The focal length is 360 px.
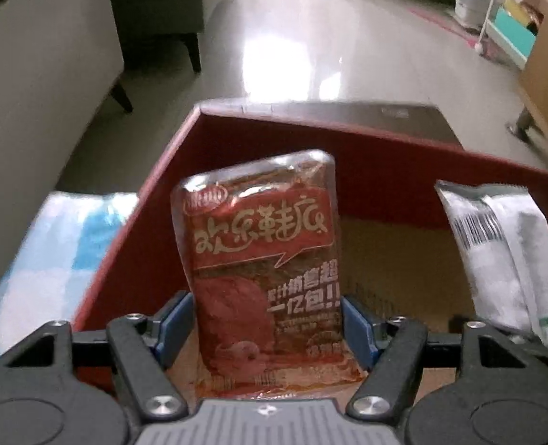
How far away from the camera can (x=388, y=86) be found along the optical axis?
81.3 centimetres

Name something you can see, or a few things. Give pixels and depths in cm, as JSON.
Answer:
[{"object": "red box", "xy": [359, 154], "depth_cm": 22.1}, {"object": "red snack packet", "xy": [264, 263], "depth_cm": 14.7}]

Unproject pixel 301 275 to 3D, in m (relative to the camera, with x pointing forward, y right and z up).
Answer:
(0.145, 0.011, -0.022)

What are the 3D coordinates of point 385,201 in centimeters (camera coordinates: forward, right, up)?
(23.9, 7.8, 1.5)

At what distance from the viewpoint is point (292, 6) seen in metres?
1.117

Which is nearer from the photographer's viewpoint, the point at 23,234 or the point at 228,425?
the point at 228,425

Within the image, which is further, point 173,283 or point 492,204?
point 173,283

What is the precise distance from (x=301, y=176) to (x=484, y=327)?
0.101 m

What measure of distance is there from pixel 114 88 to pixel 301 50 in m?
0.527

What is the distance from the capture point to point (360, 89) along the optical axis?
79.5cm

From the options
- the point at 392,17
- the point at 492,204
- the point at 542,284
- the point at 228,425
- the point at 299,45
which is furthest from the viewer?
the point at 392,17

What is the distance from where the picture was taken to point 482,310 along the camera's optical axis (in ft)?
0.458

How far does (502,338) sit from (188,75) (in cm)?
85.8

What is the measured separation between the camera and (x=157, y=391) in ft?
0.209

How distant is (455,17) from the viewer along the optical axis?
1.185 m

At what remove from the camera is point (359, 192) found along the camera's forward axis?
0.780ft

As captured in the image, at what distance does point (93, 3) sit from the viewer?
45.0 centimetres

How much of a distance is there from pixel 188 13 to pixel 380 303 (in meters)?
0.703
